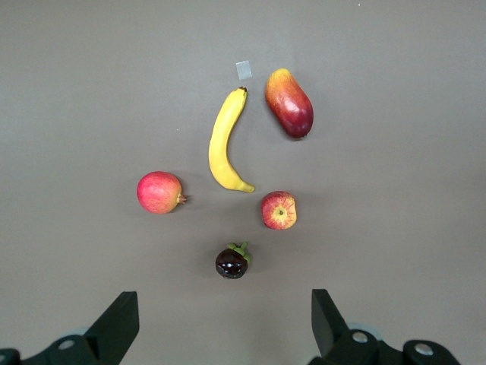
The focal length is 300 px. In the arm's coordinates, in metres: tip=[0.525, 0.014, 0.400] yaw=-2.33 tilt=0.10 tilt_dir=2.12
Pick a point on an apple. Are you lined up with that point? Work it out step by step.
Apple: at (279, 213)
Going straight down, the gripper lands at: (245, 178)
Error right in the image ≈ 0.059 m
Error up in the image ≈ -0.051 m
Image right, in the arm's axes = (cos(yaw), sin(yaw)) = (cos(-2.33), sin(-2.33)) = (-0.688, -0.725)
Image up, in the arm's axes = (-sin(yaw), cos(yaw)) = (0.725, -0.688)
Move = error right · image right + error up · image up = 0.059 · (-0.688, -0.725) + (-0.051) · (0.725, -0.688) = (-0.078, -0.008) m
Target = tip + move = (0.525, 0.014) + (-0.078, -0.008) = (0.447, 0.006) m
Length of the move = √((-0.078)² + (-0.008)²) = 0.078 m
Lined up (within 0.02 m)? 0.078 ≥ 0.02, so no
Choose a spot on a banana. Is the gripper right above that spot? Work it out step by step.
Banana: at (223, 171)
Going straight down, the gripper lands at: (245, 178)
Error right in the image ≈ -0.038 m
Error up in the image ≈ 0.019 m
Image right, in the arm's axes = (cos(yaw), sin(yaw)) = (cos(-2.33), sin(-2.33)) = (-0.688, -0.725)
Image up, in the arm's axes = (-sin(yaw), cos(yaw)) = (0.725, -0.688)
Move = error right · image right + error up · image up = -0.038 · (-0.688, -0.725) + 0.019 · (0.725, -0.688) = (0.040, 0.014) m
Target = tip + move = (0.525, 0.014) + (0.040, 0.014) = (0.565, 0.028) m
Length of the move = √(0.040² + 0.014²) = 0.042 m
Lined up (within 0.02 m)? 0.042 ≥ 0.02, so no
